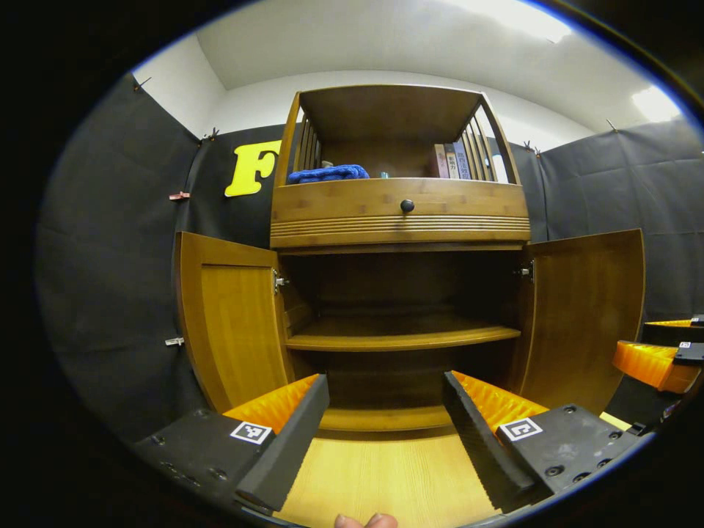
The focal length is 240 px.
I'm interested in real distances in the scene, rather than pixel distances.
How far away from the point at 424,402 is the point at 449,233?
0.572 metres

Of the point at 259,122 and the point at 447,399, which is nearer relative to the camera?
the point at 447,399

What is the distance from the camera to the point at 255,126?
100.9cm

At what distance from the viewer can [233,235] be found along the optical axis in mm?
927

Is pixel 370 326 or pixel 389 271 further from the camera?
pixel 389 271

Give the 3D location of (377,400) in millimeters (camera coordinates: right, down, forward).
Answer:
(67, 493, 630)

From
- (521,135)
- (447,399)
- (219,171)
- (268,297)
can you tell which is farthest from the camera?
(521,135)

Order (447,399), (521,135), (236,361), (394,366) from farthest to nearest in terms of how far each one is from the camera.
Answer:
1. (521,135)
2. (394,366)
3. (236,361)
4. (447,399)

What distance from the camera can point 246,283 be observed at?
34.5 cm

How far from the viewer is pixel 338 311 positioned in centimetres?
83.6

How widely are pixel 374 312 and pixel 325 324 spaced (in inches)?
8.81

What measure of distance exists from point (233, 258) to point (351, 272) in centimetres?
56.9

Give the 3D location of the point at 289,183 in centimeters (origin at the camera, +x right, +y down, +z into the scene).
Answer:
(-16.3, -22.9, 55.0)

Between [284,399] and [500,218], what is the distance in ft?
1.688

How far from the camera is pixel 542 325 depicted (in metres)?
0.338

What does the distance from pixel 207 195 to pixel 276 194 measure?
2.350ft

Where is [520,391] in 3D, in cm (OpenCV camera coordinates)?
(38.2, 34.3, 36.5)

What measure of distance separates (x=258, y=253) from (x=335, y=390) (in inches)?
24.48

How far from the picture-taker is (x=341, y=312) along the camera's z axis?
0.835 m

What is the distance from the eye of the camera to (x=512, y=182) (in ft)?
1.470

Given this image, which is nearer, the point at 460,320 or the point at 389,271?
the point at 460,320

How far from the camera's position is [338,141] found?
883mm

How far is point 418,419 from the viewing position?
496 mm
